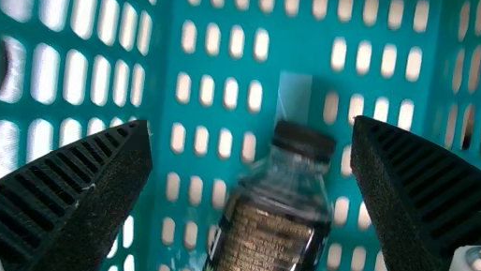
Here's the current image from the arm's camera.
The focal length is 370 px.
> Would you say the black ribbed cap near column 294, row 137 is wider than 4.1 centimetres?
No
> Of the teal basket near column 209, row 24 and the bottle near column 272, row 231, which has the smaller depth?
Closer: the bottle
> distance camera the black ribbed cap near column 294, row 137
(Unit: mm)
Its depth is about 220 millimetres.
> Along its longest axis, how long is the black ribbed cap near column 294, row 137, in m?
It's about 0.04 metres long.
